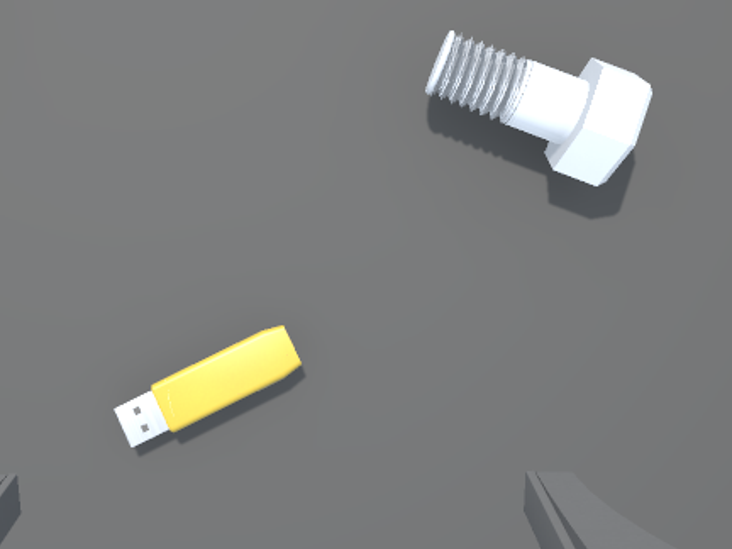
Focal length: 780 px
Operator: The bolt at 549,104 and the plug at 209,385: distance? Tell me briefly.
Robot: Around 0.123 m, point to point.
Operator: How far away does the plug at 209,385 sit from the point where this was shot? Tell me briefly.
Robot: Roughly 0.218 m.
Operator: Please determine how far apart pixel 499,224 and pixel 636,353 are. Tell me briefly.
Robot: Roughly 0.056 m in a straight line.
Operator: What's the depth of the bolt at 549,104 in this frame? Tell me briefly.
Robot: Depth: 0.219 m.
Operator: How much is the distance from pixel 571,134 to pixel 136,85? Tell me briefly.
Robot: Close to 0.129 m.
